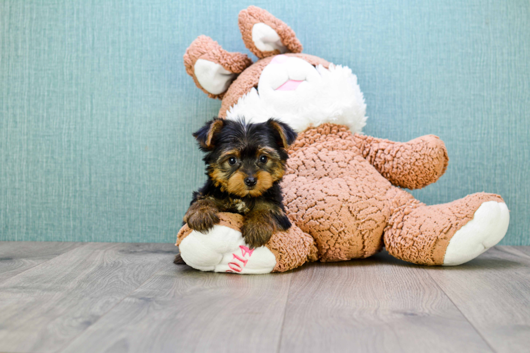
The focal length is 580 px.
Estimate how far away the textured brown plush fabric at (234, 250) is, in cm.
69.1
